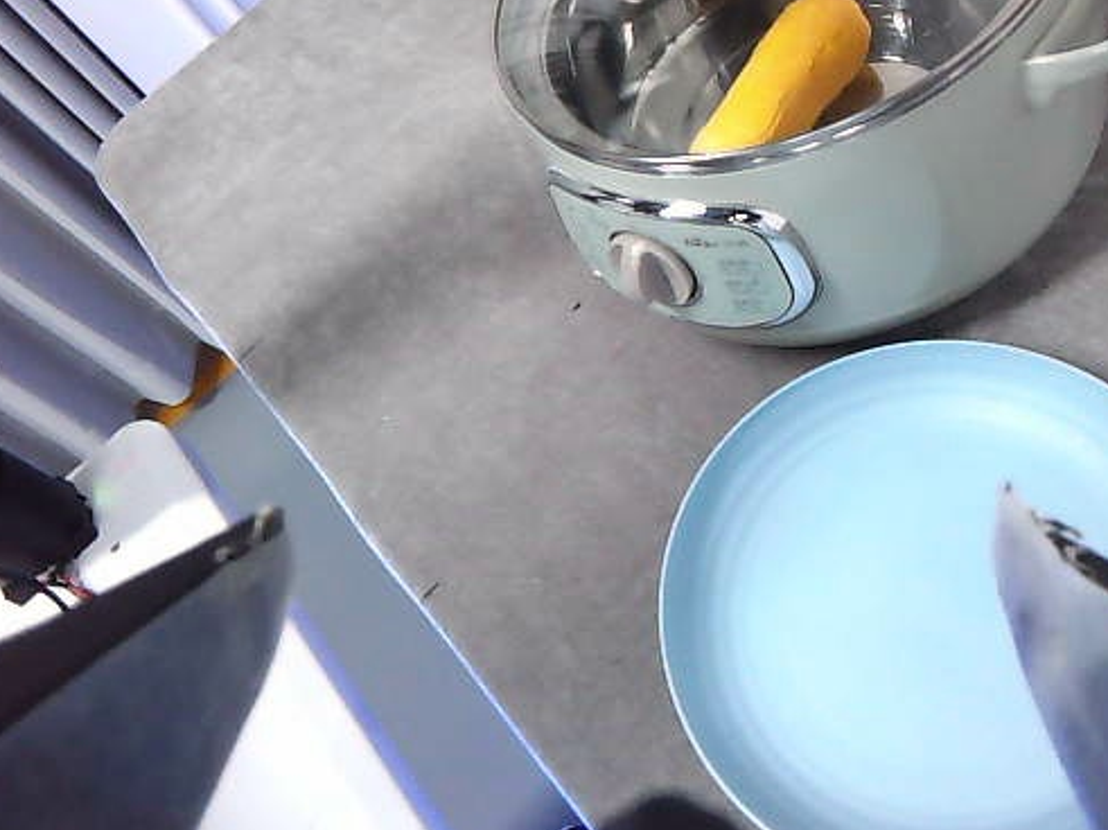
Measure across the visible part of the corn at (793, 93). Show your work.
Actual span ≈ 4.0 cm
Edges: (750, 57), (819, 115)
Span in the image = √((819 − 750)² + (115 − 57)²) = 90 px
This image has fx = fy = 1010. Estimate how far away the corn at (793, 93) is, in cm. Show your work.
Depth = focal length × actual span ÷ span in the image = 1010 × 4.0 ÷ 90 = 44.9 cm
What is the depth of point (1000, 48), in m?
0.342
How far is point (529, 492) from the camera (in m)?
0.473
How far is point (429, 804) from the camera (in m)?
0.429
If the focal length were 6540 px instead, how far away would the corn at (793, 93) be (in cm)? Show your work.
Depth = focal length × actual span ÷ span in the image = 6540 × 4.0 ÷ 90 = 290.7 cm
